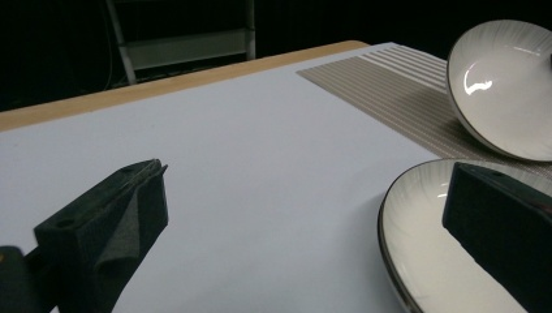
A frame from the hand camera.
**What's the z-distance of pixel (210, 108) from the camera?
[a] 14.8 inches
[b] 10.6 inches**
a

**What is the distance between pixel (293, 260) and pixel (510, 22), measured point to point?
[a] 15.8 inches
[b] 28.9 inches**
a

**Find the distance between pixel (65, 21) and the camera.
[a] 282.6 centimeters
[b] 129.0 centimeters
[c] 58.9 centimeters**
b

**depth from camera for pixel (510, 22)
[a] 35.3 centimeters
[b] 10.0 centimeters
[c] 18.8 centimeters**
a

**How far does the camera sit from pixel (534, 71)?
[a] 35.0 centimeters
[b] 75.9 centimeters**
a

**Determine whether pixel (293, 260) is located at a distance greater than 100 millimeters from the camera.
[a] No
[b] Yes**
b

